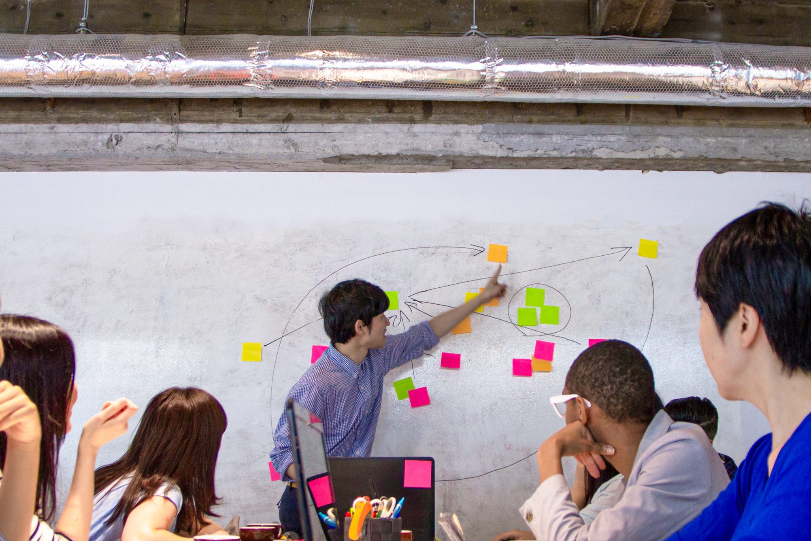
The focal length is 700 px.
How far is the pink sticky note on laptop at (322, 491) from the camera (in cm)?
146.1
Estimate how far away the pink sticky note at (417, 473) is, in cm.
192.9
